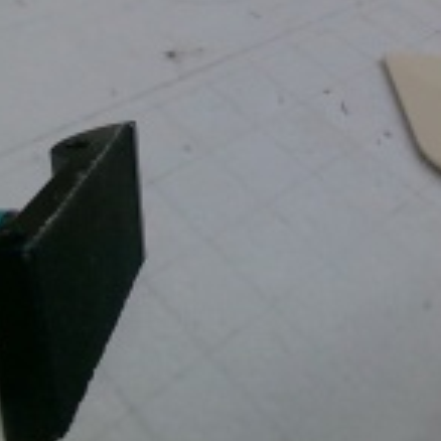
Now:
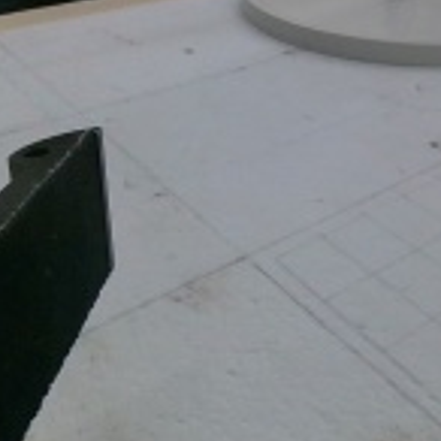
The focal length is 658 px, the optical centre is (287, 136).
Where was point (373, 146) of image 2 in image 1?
[89, 52]
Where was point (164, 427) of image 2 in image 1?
out of view
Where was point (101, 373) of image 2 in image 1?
out of view
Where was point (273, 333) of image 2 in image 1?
out of view
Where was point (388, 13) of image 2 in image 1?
out of view
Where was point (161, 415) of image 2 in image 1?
out of view
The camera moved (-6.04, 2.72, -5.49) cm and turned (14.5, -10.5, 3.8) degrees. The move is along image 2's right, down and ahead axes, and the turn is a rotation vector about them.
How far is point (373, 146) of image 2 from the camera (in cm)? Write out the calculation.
In image 1: (89, 52)
Lens distortion: small
Without the rotation = (89, 52) rotated by (-14.5, 10.5, -3.8) degrees = (216, 229)
Shift in x = 216 - 373 = -157 px
Pixels from centre = 216 - 287 = -71 px
Depth = (focal length · move right - pixels from centre · move ahead) / shift = (658 · (-6.04) - (-71) · (-5.49)) / (-157) = (-3974.32 - 389.79) / (-157) = -4364.11 / (-157) = 27.8 cm
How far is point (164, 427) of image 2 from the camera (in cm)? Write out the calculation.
In image 1: out of view, so can't triangulate
Depth ≈ 15.5 cm
